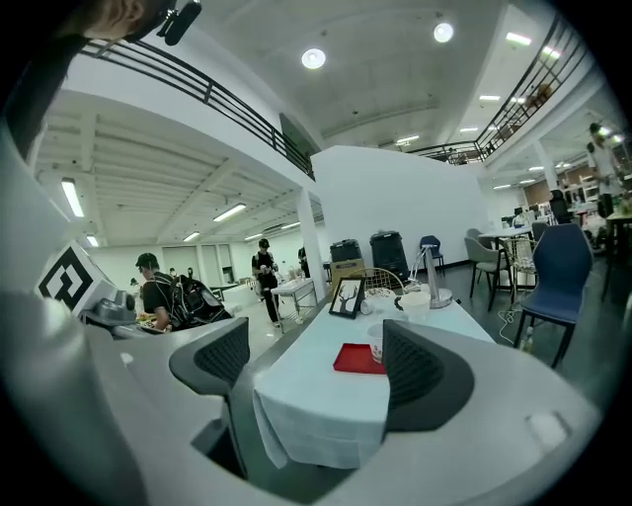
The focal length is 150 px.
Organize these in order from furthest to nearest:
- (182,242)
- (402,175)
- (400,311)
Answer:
(182,242) → (402,175) → (400,311)

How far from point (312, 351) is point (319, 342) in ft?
0.168

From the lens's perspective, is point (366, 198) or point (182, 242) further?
point (182, 242)

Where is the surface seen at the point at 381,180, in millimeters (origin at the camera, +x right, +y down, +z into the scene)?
(1503, -1565, 3016)

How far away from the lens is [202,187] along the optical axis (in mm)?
2147

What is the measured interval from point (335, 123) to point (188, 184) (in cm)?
482.1

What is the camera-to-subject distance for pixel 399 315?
1.684 feet

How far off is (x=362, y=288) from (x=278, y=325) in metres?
2.312

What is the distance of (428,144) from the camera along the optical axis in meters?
3.737

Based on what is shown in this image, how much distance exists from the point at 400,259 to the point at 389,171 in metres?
2.025

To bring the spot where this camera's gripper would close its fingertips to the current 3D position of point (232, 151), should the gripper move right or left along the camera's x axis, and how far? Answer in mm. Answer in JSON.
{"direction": "left", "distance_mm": 1013}

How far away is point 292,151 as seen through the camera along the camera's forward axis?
3.182m

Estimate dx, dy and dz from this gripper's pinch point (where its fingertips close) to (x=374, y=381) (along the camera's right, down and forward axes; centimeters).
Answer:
(14.2, 24.5, 15.2)

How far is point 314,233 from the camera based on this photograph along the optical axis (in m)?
2.967

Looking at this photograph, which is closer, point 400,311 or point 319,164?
point 400,311

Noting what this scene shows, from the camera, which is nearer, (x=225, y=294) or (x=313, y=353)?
(x=313, y=353)

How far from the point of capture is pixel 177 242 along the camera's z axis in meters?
4.211

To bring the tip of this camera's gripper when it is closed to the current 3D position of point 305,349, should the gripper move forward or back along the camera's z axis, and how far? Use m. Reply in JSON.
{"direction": "forward", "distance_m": 0.344}

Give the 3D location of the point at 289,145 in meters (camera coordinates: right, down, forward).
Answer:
(-0.589, -2.465, 3.092)

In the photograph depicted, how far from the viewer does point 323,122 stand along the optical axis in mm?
4079

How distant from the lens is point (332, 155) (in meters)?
3.448

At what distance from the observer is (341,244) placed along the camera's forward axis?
2855 millimetres

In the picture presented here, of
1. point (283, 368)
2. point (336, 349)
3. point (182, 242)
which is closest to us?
point (283, 368)

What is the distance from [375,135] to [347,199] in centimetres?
347.8

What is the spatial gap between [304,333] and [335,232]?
121.11 inches

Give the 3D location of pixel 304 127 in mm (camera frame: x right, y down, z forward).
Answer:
(-291, -3511, 3593)

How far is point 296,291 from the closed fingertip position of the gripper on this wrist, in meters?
2.139
